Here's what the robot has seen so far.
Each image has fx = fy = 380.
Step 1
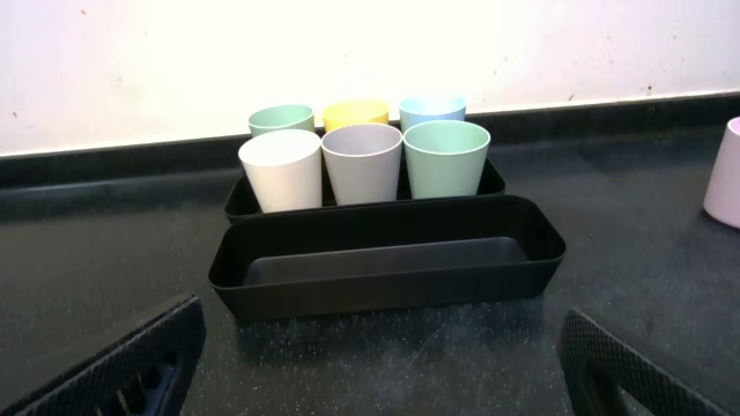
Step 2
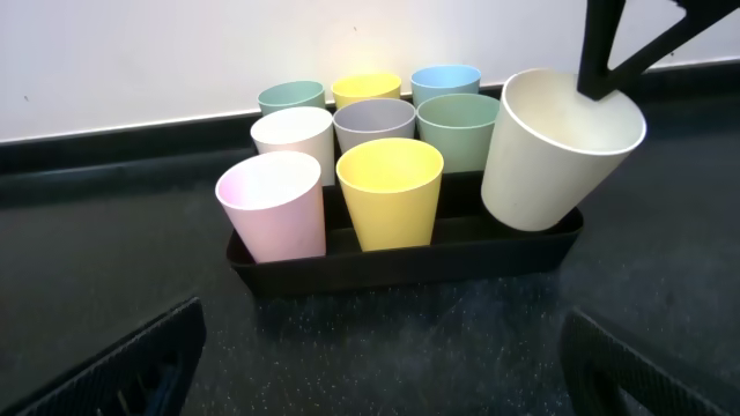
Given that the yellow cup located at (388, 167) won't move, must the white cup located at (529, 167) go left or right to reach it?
Left

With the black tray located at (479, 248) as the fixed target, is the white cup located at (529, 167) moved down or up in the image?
Down

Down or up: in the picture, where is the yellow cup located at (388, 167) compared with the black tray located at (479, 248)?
Up

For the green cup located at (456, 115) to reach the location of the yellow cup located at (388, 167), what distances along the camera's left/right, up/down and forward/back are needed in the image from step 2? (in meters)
0.072 meters left, then 0.061 meters down, then 0.072 meters back

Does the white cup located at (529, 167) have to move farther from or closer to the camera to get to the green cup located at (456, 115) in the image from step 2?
Farther

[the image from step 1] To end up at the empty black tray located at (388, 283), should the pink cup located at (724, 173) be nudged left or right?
Left

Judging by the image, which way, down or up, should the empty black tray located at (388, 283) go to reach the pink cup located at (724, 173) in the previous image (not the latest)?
Up

